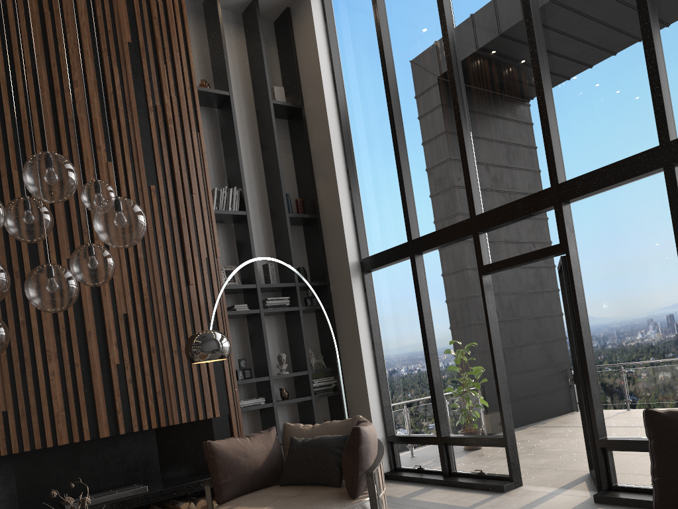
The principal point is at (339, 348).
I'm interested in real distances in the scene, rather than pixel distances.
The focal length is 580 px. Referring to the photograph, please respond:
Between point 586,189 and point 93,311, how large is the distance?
427cm

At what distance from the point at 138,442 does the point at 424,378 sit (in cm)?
300

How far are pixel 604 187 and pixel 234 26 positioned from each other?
497 cm

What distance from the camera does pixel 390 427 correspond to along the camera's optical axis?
667 cm

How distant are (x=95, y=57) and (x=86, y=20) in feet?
1.13

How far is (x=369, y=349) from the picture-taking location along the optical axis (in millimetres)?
6667

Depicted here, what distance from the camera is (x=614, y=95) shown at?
431 cm

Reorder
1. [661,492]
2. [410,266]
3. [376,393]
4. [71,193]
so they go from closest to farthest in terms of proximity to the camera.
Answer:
[71,193] → [661,492] → [410,266] → [376,393]

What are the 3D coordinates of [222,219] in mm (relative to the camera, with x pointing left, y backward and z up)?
(1301, -6453, 1438)

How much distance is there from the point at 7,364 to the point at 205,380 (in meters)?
1.72

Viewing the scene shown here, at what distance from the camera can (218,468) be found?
4.59m

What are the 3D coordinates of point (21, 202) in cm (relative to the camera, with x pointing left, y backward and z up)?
(163, -297, 75)

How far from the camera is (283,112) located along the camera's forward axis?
278 inches

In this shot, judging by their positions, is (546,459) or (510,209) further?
(546,459)

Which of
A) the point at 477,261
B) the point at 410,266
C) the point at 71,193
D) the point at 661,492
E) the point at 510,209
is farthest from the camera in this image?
the point at 410,266

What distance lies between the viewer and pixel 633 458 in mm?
4444

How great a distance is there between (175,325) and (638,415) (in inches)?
162

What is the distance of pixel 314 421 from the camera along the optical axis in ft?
21.8

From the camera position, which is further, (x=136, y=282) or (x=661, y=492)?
(x=136, y=282)

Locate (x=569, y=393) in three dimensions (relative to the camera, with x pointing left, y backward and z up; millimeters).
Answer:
(-3929, -9868, -755)

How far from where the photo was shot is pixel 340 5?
22.1 ft

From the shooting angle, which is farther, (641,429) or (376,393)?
(376,393)

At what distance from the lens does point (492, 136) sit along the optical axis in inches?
205
